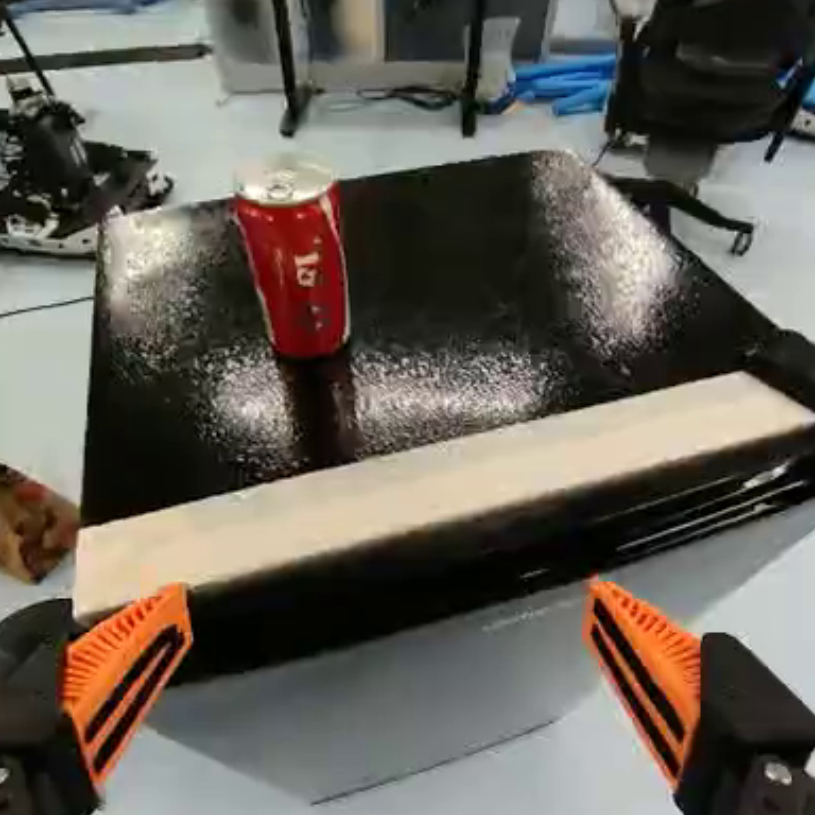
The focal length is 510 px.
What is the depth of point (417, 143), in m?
2.38
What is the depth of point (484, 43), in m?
2.38
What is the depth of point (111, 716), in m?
0.13
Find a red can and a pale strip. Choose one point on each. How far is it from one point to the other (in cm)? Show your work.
Red can: pixel (296, 264), depth ~ 28.6 cm
Pale strip: pixel (446, 484), depth ~ 27.8 cm
Difference across the image ~ 15.0 cm
Depth difference = 28.6 - 27.8 = 0.8 cm
Total distance = sqrt(difference across the image**2 + depth difference**2) = sqrt(15.0**2 + 0.8**2) = 15.0 cm
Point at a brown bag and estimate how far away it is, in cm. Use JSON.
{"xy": [1, 510], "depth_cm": 95.5}
